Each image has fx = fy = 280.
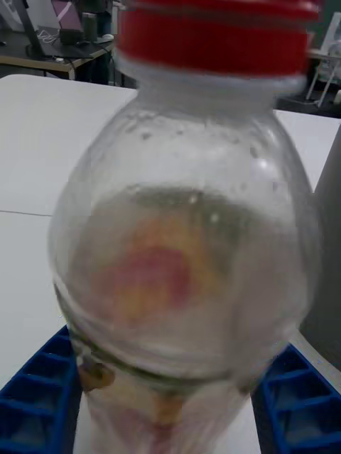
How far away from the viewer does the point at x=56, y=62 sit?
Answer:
Roughly 1.399 m from the viewpoint.
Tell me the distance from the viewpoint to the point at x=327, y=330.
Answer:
It's about 0.207 m away.
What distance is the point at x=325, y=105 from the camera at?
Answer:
That's 3.589 m.
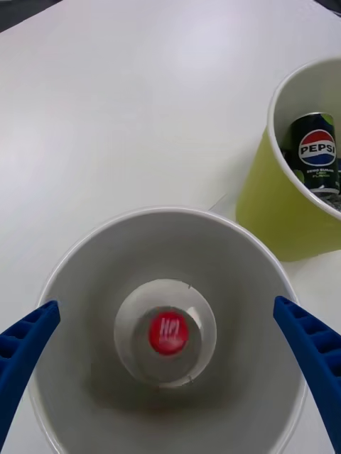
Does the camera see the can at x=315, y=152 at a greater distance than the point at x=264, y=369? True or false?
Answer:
True.
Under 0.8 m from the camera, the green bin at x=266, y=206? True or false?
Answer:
True.
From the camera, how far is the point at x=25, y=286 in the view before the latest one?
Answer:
Approximately 0.235 m.
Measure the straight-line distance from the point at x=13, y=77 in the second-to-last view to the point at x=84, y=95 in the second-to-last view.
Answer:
About 0.224 m.
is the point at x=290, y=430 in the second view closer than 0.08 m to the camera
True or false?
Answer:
False.
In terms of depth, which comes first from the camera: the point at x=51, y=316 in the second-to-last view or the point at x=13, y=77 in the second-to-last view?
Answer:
That's the point at x=51, y=316 in the second-to-last view.
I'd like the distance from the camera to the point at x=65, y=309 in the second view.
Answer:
The camera is 0.246 m from the point at x=65, y=309 in the second view.
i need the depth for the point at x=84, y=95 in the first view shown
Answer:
Roughly 0.679 m from the viewpoint.
